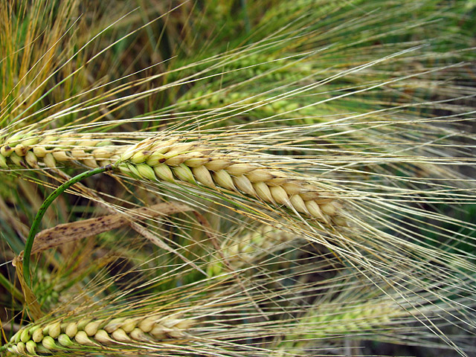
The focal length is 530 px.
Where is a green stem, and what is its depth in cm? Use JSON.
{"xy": [42, 213], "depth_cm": 18.7}
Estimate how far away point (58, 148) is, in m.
0.20
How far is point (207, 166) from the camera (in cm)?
18.6
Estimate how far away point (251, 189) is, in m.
0.19
